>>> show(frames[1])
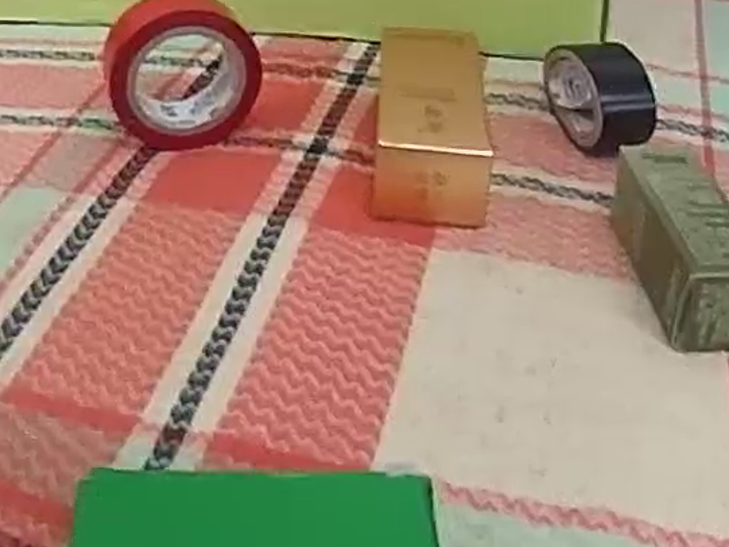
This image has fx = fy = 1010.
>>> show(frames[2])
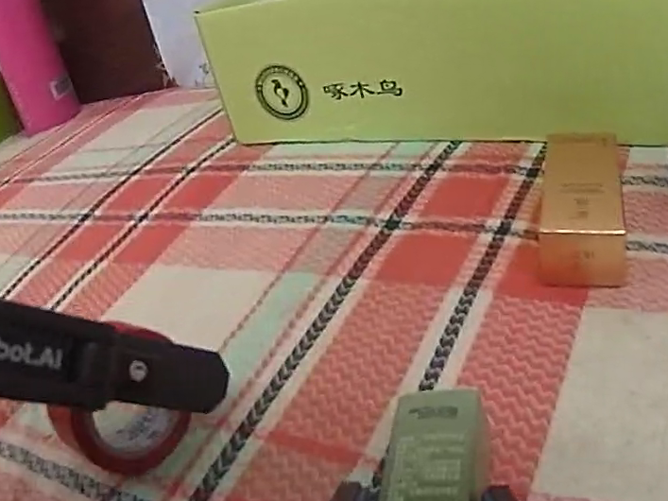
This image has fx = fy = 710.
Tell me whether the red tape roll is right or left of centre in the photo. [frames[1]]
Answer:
left
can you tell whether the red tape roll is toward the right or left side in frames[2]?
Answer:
left
